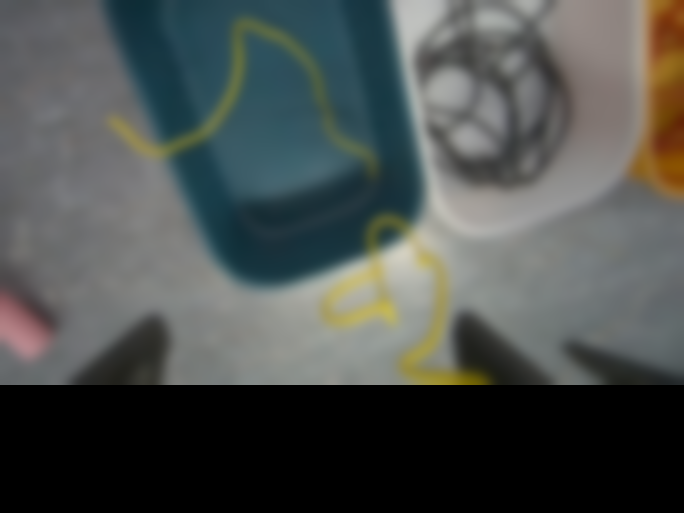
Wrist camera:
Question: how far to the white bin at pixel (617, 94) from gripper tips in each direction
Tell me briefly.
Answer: Travel 233 mm to the right, 38 mm up and 149 mm forward.

